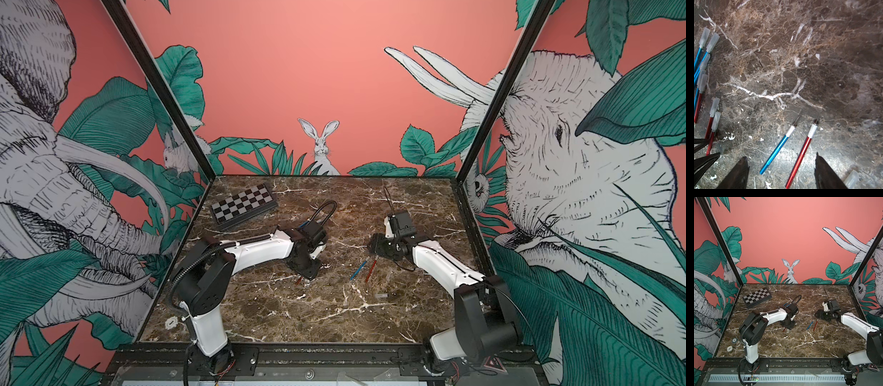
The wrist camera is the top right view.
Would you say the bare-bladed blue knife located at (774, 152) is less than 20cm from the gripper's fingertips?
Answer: Yes.
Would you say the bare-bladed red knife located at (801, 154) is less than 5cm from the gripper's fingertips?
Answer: No.
